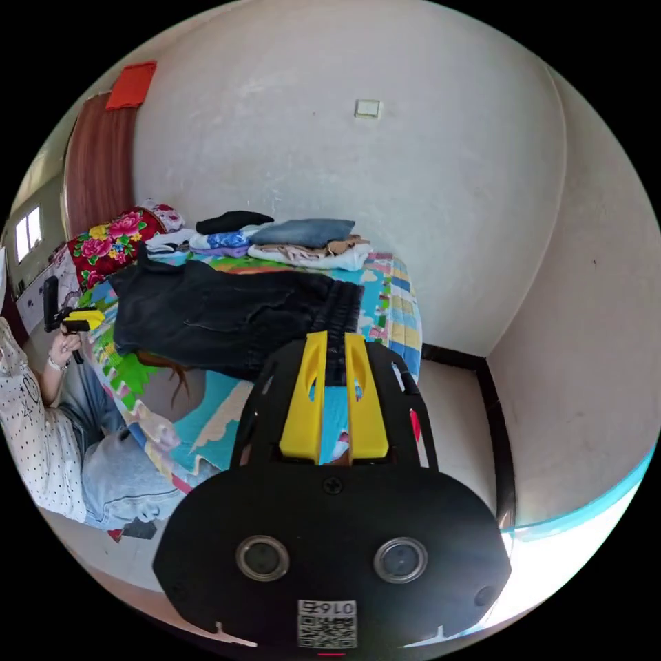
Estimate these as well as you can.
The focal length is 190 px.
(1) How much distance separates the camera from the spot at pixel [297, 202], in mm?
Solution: 1100 millimetres
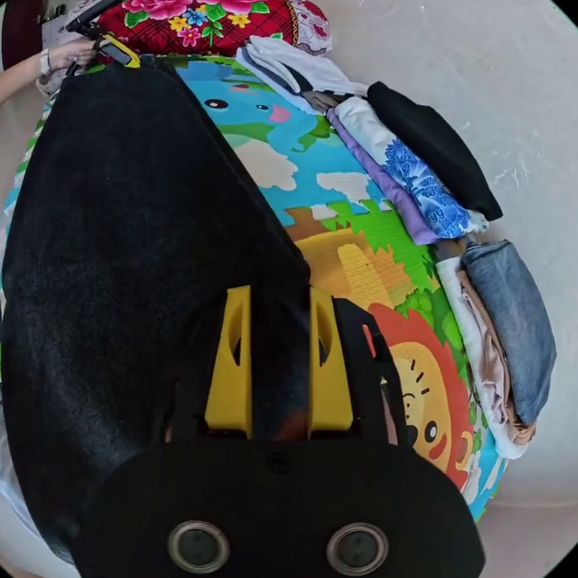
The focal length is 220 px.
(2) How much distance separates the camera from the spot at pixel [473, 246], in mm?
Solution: 395 millimetres
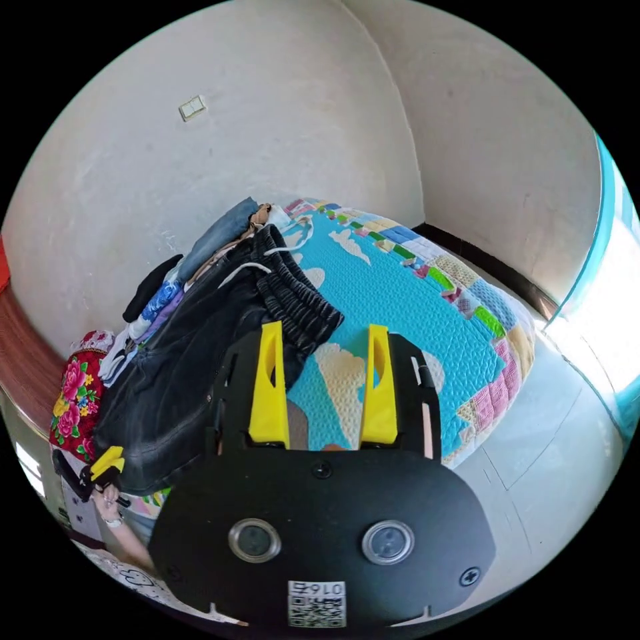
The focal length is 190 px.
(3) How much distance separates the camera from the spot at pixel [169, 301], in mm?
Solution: 716 millimetres
